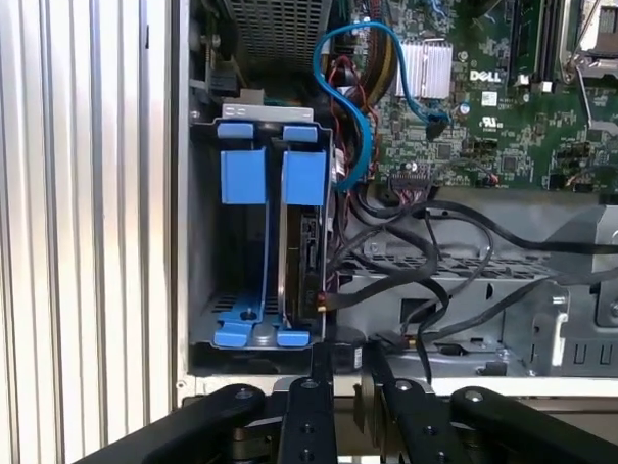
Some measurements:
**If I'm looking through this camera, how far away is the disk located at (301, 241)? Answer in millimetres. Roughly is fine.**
209

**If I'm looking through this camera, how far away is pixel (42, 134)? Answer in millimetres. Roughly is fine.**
334

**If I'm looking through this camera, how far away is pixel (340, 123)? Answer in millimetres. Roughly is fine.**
275

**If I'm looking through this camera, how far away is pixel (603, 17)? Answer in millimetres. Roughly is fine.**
329

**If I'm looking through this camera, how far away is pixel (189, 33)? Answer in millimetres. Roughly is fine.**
187

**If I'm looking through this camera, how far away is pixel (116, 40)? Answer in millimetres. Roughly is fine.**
332

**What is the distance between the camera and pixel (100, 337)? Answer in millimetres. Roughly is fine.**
355

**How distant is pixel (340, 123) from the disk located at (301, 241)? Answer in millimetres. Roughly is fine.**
106

